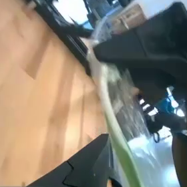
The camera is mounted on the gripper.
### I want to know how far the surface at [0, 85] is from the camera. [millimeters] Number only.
313

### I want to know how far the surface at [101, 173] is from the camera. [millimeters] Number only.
81

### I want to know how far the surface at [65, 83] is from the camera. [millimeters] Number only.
478

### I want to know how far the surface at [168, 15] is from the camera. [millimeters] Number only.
166

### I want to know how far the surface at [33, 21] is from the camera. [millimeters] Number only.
490

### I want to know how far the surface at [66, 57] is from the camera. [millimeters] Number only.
546

